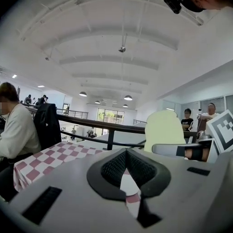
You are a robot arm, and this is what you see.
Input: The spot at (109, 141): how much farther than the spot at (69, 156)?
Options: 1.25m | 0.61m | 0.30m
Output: 0.30m
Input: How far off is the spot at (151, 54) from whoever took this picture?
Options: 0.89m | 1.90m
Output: 1.90m
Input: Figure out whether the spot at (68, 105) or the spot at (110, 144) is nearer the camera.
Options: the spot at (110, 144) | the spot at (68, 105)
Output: the spot at (110, 144)
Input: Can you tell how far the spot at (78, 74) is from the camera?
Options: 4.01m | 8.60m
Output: 4.01m
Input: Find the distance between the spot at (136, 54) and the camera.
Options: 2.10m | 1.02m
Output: 2.10m
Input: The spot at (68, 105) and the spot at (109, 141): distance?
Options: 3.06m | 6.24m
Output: 6.24m
